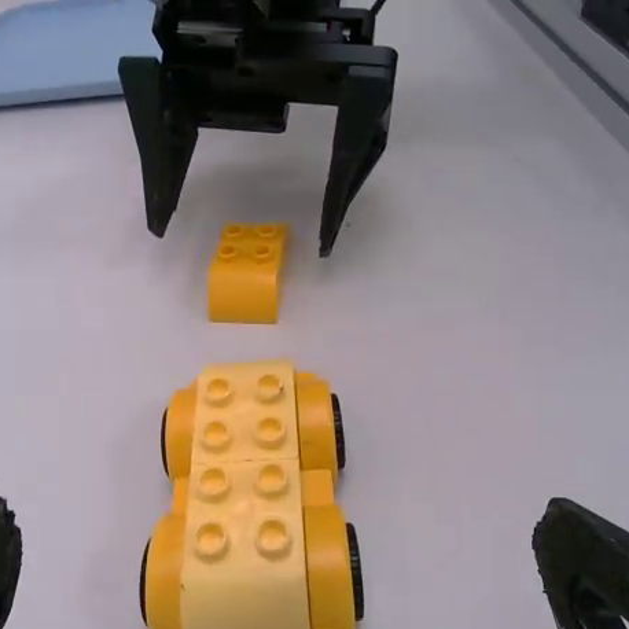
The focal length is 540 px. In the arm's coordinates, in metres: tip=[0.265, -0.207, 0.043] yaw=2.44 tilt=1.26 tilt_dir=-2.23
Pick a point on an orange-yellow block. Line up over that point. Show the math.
Orange-yellow block: pixel (246, 264)
Going straight down, the gripper lands at: (300, 617)
Offset right in the picture ≈ -0.018 m
Offset up in the picture ≈ 0.153 m
Picture right, in the arm's axes = (cos(yaw), sin(yaw)) = (cos(2.44), sin(2.44)) = (-0.764, 0.645)
Picture up, in the arm's axes = (-sin(yaw), cos(yaw)) = (-0.645, -0.764)
Move = offset right × picture right + offset up × picture up = -0.018 × (-0.764, 0.645) + 0.153 × (-0.645, -0.764) = (-0.085, -0.129) m
Goal = tip + move = (0.265, -0.207) + (-0.085, -0.129) = (0.180, -0.336) m
Distance to move = √((-0.085)² + (-0.129)²) = 0.154 m
Lined up to begin with (within 0.02 m)? 0.154 ≥ 0.02, so no
